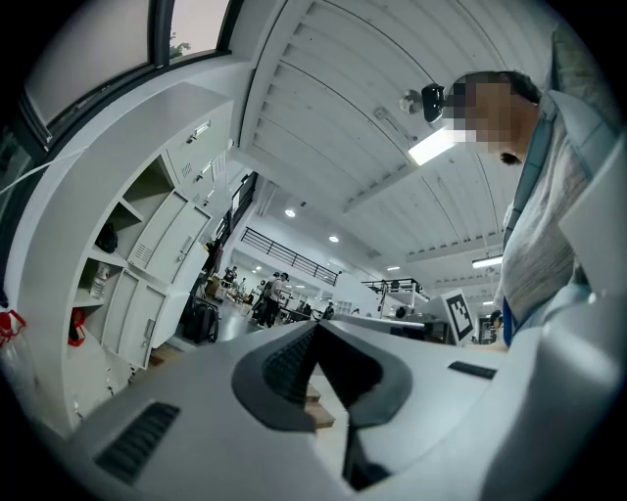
**Question:** Distance from camera: which is greater, the point at column 293, row 118 or the point at column 384, row 127?
**Answer:** My answer is the point at column 293, row 118.

**Question:** Distance from camera: which is greater, the point at column 255, row 128 or the point at column 441, row 165?
**Answer:** My answer is the point at column 255, row 128.

**Question:** Distance from camera: which is greater, the point at column 383, row 299 or the point at column 423, row 285?
**Answer:** My answer is the point at column 423, row 285.

**Question:** Where along the depth axis is the point at column 225, row 134, counting from the camera? I need it in feet.
**Answer:** Roughly 2.2 feet.

**Question:** how far away is the point at column 383, row 299 from the point at column 423, row 285
I need it in feet.
**Answer:** approx 6.4 feet

**Question:** Estimate the distance that separates the point at column 225, row 134 and the point at column 384, row 127. I need it in feet.
**Answer:** Close to 4.7 feet.

**Question:** Find the distance between the point at column 255, row 128 and the point at column 293, row 118. I need it in feet.
**Answer:** About 1.9 feet, straight-line.

